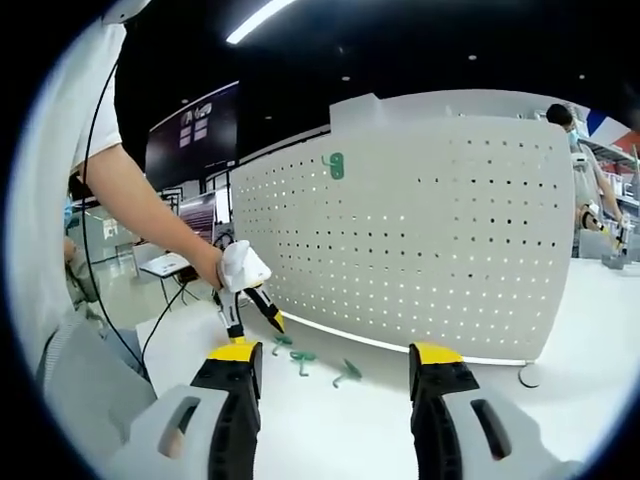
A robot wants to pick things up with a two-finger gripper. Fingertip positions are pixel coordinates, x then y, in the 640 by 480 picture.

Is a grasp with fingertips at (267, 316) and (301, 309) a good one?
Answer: No

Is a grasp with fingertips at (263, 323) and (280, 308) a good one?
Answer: Yes

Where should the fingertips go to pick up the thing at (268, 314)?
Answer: [[264, 321], [282, 311]]

